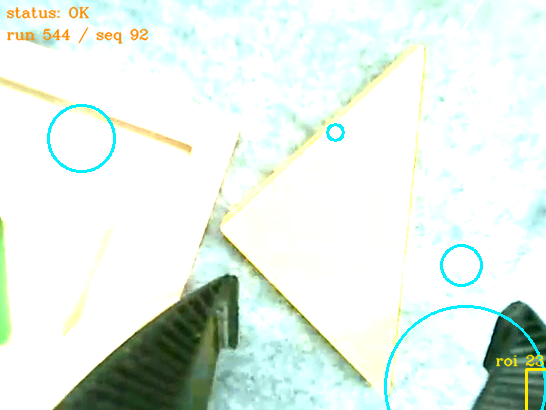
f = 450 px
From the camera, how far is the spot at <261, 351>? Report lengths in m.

Around 0.14 metres

